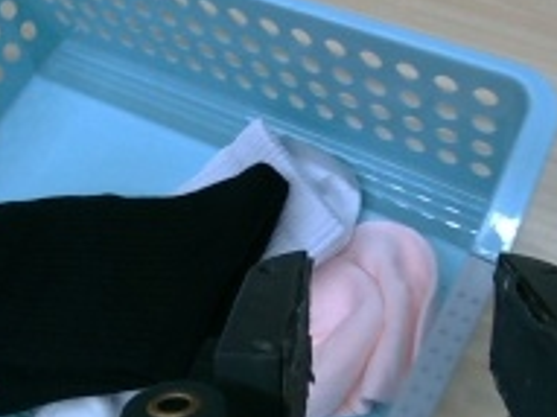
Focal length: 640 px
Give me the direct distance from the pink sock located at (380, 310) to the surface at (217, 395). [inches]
around 7.0 inches

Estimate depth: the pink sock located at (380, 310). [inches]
around 9.5 inches

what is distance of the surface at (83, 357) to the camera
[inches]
around 10.1 inches

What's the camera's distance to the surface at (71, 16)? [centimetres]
around 35.1 centimetres

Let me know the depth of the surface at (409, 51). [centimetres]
around 21.8 centimetres

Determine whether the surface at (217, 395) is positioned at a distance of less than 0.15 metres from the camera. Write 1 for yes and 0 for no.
1

